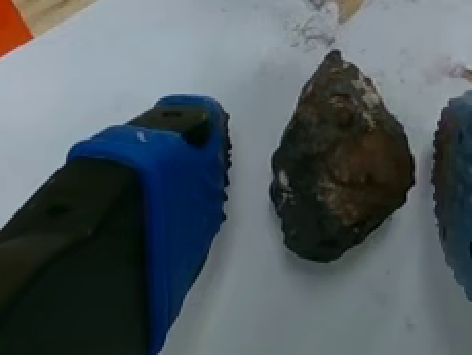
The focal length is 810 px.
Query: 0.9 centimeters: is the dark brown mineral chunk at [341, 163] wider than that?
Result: yes
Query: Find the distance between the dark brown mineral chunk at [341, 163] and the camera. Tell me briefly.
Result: Roughly 10.4 centimeters.
